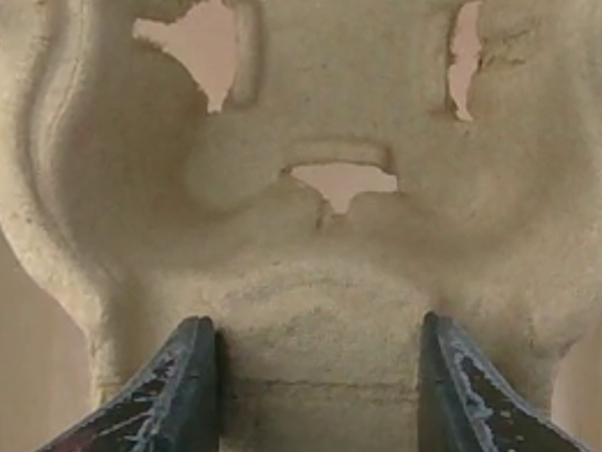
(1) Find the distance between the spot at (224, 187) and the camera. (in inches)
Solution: approx. 6.8 inches
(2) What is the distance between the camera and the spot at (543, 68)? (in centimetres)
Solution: approx. 15.5 centimetres
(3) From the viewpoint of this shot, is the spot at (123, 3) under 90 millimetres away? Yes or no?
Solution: no
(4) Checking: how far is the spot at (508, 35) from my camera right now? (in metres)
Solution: approx. 0.167 metres
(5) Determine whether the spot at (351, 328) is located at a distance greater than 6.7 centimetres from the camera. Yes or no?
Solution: yes
